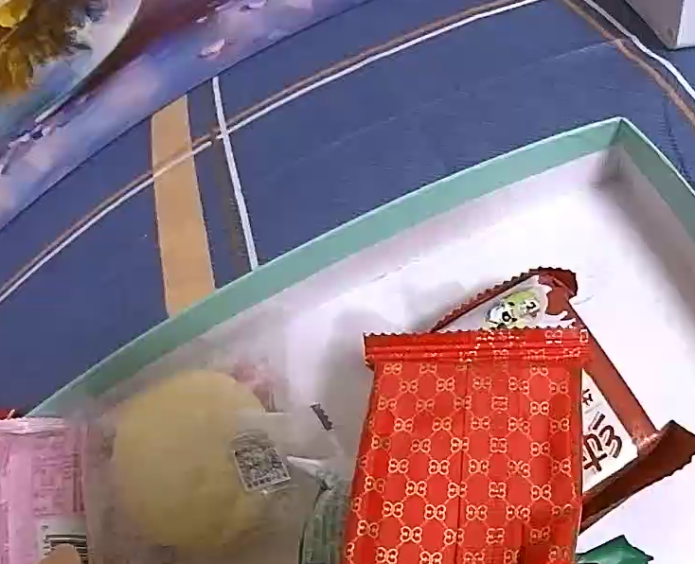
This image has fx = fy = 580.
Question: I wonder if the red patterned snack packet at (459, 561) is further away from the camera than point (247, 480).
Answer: Nope

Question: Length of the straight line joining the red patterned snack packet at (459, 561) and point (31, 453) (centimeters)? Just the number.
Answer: 17.1

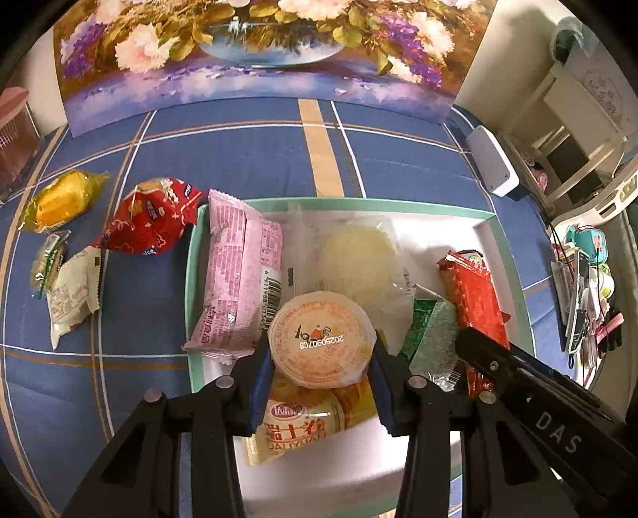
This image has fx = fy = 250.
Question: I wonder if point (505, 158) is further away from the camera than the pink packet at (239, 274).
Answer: Yep

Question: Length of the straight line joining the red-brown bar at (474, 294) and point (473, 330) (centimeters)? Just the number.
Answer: 4.4

